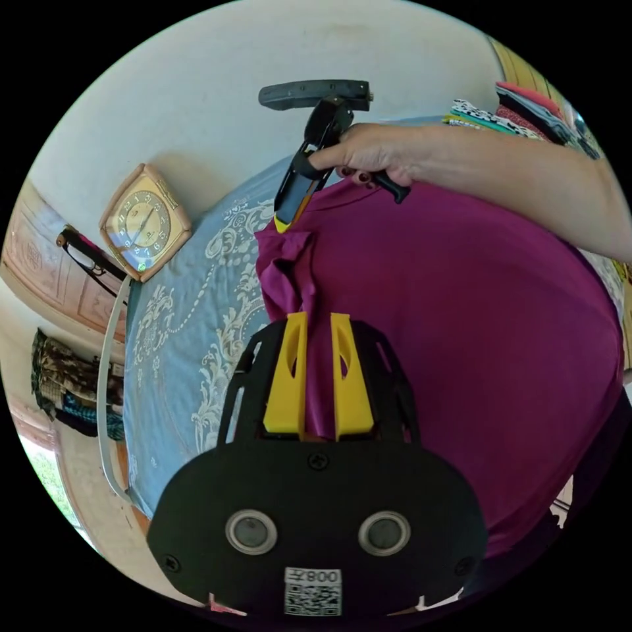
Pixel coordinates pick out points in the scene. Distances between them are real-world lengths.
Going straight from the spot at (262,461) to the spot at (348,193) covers 42.6 cm.
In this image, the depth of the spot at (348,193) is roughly 32.7 cm.
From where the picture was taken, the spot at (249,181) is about 58.6 cm away.
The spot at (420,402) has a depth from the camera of 17.9 cm.
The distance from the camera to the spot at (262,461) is 4.6 cm.
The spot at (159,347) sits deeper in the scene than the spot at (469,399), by 23.5 cm.
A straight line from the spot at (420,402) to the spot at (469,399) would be 6.2 cm long.
